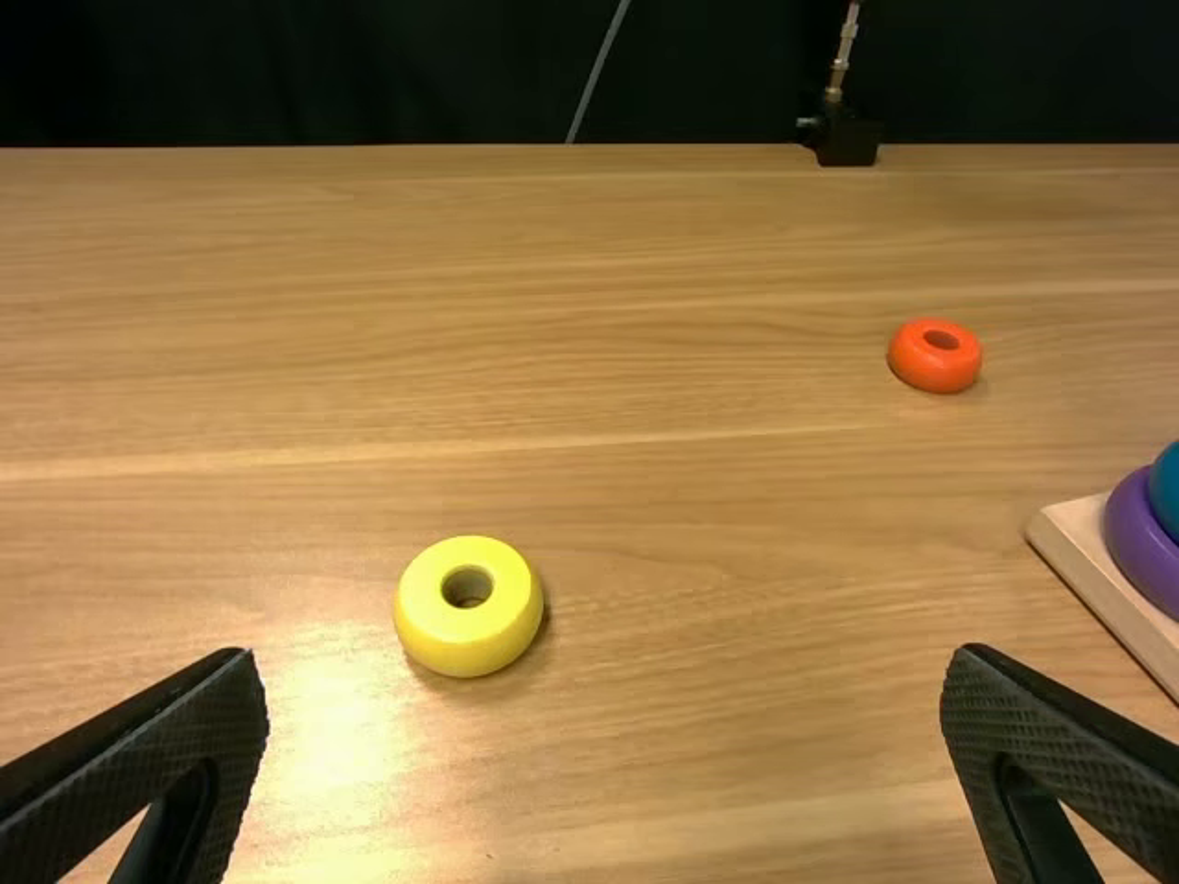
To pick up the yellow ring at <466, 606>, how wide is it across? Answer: Roughly 4.7 centimeters.
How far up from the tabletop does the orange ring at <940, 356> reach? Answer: Roughly 1.9 centimeters.
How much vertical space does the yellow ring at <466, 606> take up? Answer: Roughly 2.1 centimeters.
